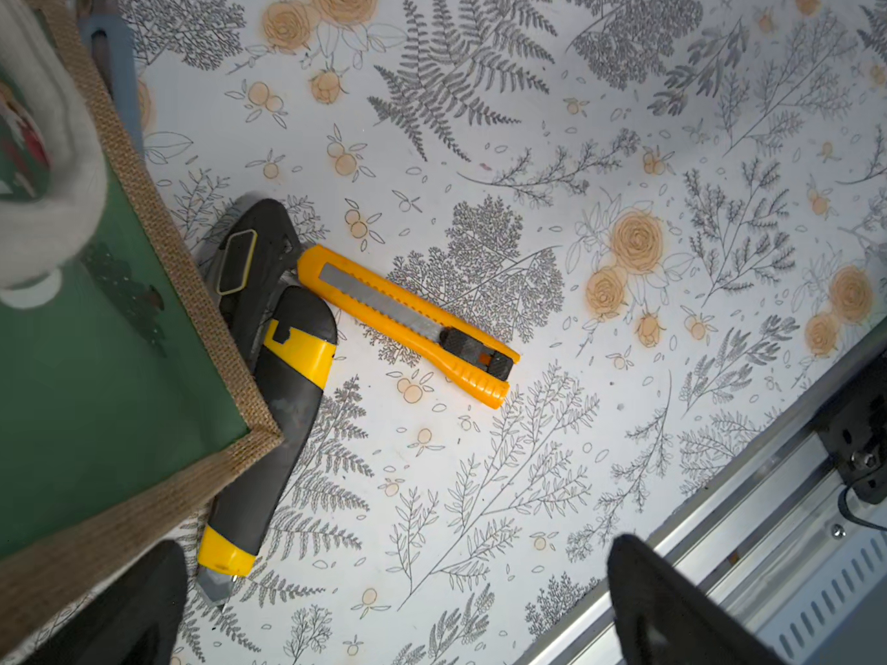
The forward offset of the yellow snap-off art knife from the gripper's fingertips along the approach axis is 16 cm.
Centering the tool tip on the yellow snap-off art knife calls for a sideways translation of 1 cm to the right.
